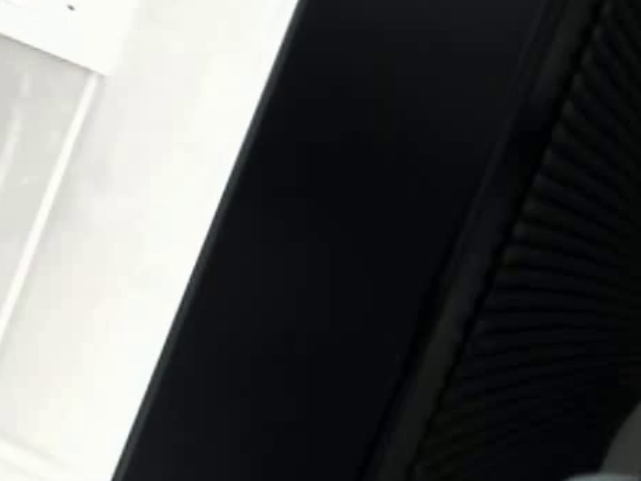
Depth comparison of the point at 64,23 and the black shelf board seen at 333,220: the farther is the point at 64,23.
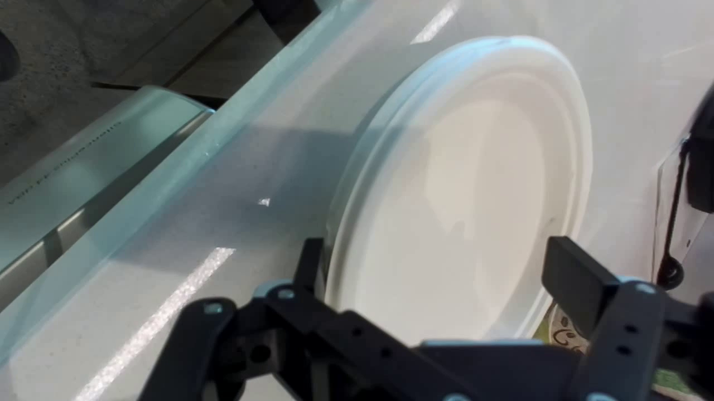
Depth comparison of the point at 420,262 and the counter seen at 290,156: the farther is the point at 420,262.
